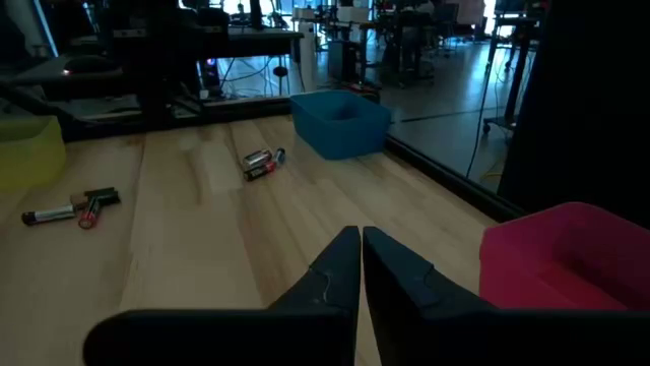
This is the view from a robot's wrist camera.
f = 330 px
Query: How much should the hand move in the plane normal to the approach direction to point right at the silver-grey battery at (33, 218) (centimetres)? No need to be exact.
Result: left: 35 centimeters / down: 11 centimeters
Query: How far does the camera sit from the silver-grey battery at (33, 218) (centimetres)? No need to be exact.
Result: 37 centimeters
